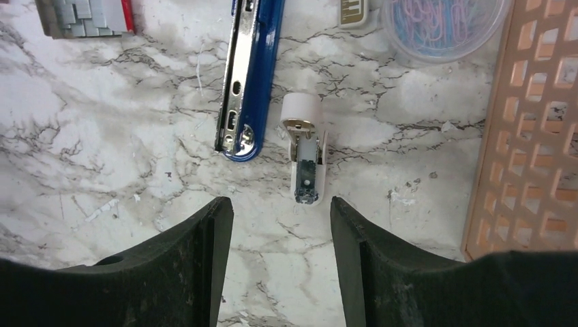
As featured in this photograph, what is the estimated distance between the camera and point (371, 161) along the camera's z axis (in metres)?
0.230

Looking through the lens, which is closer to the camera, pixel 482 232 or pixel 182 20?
pixel 482 232

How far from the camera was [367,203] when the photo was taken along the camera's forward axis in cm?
24.0

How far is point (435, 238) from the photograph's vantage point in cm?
23.6

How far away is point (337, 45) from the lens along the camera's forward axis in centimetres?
21.2

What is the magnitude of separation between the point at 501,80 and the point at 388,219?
12.5cm

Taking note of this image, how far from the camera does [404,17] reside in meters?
0.163

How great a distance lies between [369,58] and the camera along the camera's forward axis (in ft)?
0.688

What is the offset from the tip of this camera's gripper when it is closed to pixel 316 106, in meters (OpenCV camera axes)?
(0.020, -0.051, 0.015)

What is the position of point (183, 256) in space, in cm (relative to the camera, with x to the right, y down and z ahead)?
(-3.0, 2.5, 8.2)

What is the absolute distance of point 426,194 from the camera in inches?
8.96

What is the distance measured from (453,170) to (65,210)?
374 mm

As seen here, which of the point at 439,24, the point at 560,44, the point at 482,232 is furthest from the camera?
the point at 482,232

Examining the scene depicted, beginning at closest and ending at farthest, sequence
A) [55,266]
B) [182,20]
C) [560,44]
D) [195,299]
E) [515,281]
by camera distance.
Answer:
[515,281], [195,299], [560,44], [182,20], [55,266]

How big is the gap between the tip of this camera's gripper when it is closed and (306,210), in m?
0.107

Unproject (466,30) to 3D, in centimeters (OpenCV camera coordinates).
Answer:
(9.9, -7.6, 16.5)

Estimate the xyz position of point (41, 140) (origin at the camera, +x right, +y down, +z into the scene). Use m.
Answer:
(-0.248, -0.024, 0.292)

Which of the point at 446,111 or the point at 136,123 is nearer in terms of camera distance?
the point at 446,111

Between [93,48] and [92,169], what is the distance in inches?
4.46

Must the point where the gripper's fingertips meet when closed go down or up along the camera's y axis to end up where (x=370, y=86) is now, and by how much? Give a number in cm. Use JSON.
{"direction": "up", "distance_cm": 7.6}

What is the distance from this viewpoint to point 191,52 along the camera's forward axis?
0.772 feet

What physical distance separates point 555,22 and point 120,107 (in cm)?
30.6

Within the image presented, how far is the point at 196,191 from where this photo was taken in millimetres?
270

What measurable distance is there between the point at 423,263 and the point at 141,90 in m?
0.261

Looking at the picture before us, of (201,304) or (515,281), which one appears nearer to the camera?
(515,281)

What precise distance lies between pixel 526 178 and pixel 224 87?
190 millimetres

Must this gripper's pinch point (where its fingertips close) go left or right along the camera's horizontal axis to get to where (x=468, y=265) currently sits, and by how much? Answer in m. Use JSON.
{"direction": "right", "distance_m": 0.029}
